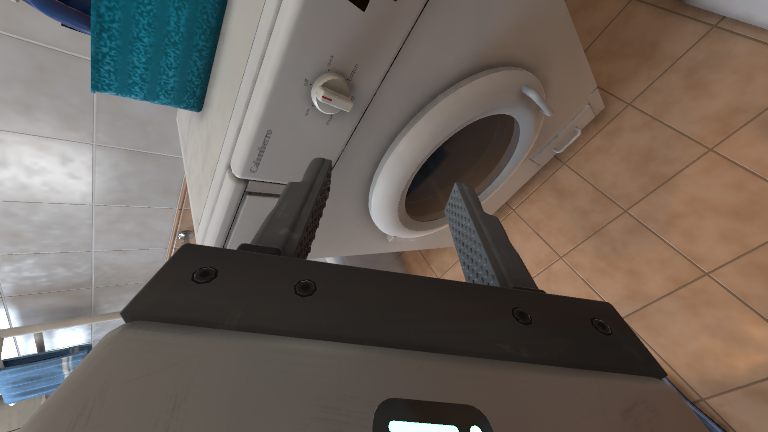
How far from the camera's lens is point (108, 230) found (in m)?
0.897

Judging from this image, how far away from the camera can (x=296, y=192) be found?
0.110 meters

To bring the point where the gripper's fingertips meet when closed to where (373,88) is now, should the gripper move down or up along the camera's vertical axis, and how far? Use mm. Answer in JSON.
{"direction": "up", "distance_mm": 146}

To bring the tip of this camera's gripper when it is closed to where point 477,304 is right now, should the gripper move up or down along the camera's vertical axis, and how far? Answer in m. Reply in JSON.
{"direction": "down", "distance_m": 0.037}

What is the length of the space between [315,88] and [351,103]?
0.141 ft

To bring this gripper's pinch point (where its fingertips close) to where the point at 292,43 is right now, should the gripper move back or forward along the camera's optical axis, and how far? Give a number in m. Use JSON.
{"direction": "forward", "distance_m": 0.114}

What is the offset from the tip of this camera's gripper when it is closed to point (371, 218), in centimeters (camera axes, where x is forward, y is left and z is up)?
(42.6, 3.1, -2.2)

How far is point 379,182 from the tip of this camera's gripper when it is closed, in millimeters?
321

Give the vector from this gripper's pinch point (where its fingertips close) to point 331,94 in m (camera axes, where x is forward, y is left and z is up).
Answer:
(0.148, 0.062, 0.117)

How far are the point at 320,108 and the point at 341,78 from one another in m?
0.041

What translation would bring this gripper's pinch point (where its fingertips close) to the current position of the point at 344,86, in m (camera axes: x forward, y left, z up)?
(0.161, 0.050, 0.133)

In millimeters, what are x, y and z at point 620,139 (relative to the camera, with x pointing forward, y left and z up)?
(728, -634, 205)

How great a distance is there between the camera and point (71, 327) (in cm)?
112.8

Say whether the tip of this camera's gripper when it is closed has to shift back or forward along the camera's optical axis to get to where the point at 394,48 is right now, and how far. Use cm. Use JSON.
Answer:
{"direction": "forward", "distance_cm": 16.8}

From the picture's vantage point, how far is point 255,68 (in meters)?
0.297

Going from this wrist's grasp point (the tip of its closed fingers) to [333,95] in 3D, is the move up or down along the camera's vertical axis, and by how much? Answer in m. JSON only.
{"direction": "up", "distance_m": 0.117}

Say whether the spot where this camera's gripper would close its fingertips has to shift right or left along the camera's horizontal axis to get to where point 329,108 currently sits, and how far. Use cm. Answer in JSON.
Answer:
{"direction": "left", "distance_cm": 6.9}

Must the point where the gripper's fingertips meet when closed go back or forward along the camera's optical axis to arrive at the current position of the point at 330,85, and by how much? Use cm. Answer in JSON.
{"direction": "forward", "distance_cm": 15.2}

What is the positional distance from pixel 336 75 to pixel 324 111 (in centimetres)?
4.2

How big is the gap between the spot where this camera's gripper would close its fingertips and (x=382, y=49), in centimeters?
23.9
